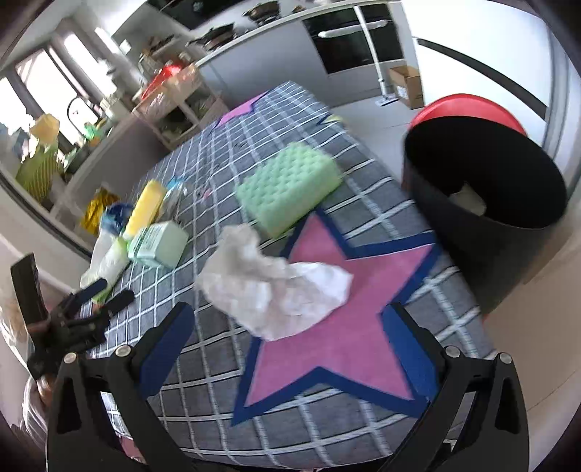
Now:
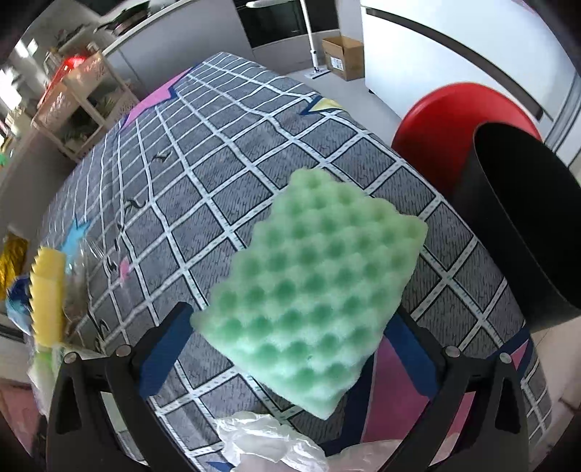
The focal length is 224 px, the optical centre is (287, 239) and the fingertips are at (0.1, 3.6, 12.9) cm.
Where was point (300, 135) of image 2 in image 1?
[313, 134]
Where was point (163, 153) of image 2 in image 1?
[242, 142]
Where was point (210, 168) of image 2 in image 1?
[264, 150]
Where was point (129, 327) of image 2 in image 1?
[199, 219]
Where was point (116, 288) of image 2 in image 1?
[198, 203]
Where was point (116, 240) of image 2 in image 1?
[205, 182]
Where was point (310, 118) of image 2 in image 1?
[320, 126]
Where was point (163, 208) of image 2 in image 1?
[235, 167]
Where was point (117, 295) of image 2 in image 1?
[197, 206]
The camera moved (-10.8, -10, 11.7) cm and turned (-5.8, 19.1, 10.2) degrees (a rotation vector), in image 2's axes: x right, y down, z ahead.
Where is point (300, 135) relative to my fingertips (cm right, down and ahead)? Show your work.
In image 1: (313, 134)
Lens distortion: small
Corrected for the turn = (313, 134) rotated by (5.8, -19.1, -10.2) degrees = (214, 104)
Shift in x = 214 − 300 = -86 px
Pixels from centre = 214 − 287 = -73 px
Depth = (focal length × move right − pixels from centre × move ahead) ÷ shift = (224 × (-10.8) − (-73) × 11.7) ÷ (-86) = (-2419.2 − (-854.1)) ÷ (-86) = -1565.1 ÷ (-86) = 18.2 cm
Right of the camera ≈ 1.1 cm
Down from the camera ≈ -9.1 cm
From the fingertips = (right, down, depth) − fingertips = (1.1, -9.1, 18.2) − (0.1, 3.6, 12.9) = (1.0, -12.7, 5.3) cm
Would the fingertips close on that exact spot? no
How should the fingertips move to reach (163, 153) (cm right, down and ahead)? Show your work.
In image 1: (242, 142)
Lens distortion: large, but it has little effect on this depth
Corrected for the turn = (242, 142) rotated by (5.8, -19.1, -10.2) degrees = (126, 115)
Shift in y = 115 − 153 = -38 px
Pixels from centre = 115 − 239 = -124 px
Depth = (focal length × move down − pixels from centre × move ahead) ÷ shift = (224 × (-10) − (-124) × 11.7) ÷ (-38) = (-2240 − (-1450.8)) ÷ (-38) = -789.2 ÷ (-38) = 20.8 cm
Right of the camera ≈ -13.8 cm
Down from the camera ≈ -9.6 cm
From the fingertips = (right, down, depth) − fingertips = (-13.8, -9.6, 20.8) − (0.1, 3.6, 12.9) = (-13.9, -13.2, 7.9) cm
Would the fingertips close on that exact spot? no
